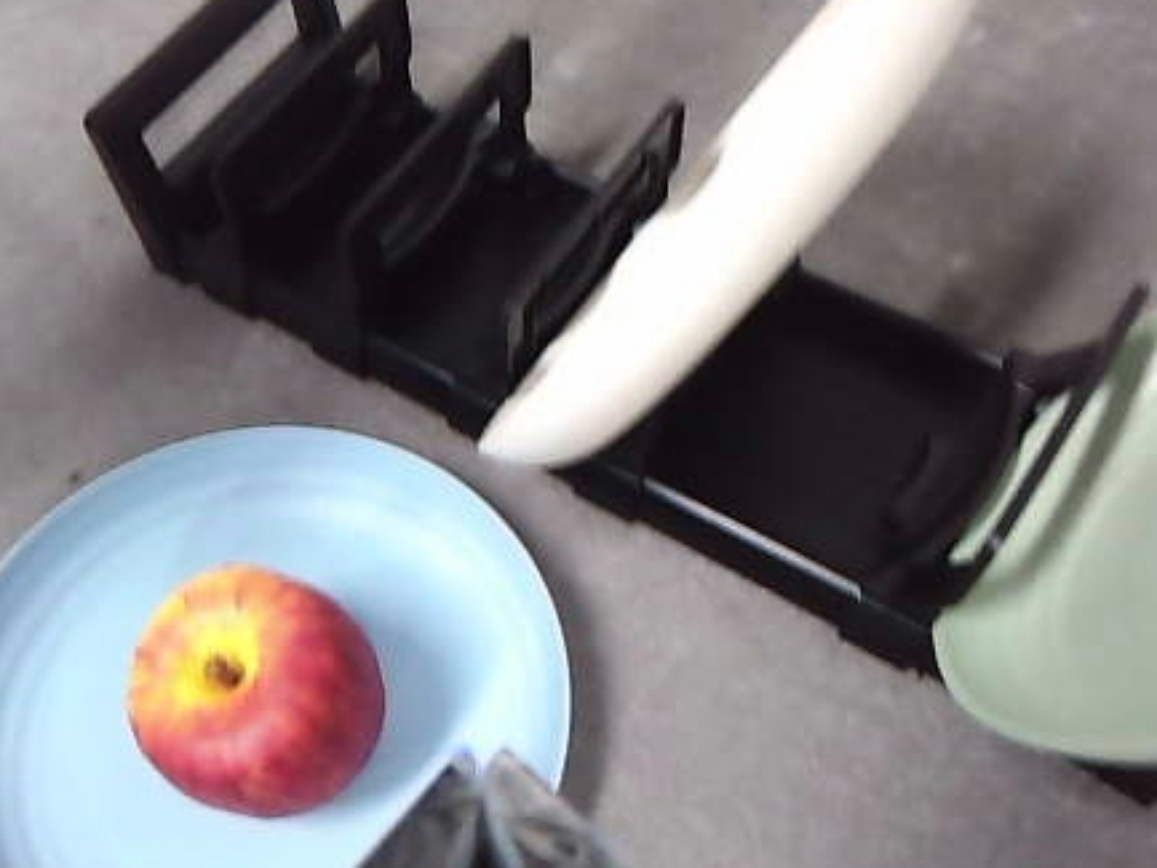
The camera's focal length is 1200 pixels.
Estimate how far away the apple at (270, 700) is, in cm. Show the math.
Real span ≈ 7.1 cm
Opposite edges: (141, 636), (371, 751)
Span in the image = √((371 − 141)² + (751 − 636)²) = 257 px
Depth = focal length × real span ÷ span in the image = 1200 × 7.1 ÷ 257 = 33.2 cm
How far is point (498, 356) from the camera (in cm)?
43.5
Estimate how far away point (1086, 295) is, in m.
0.43
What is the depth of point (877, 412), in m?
0.41
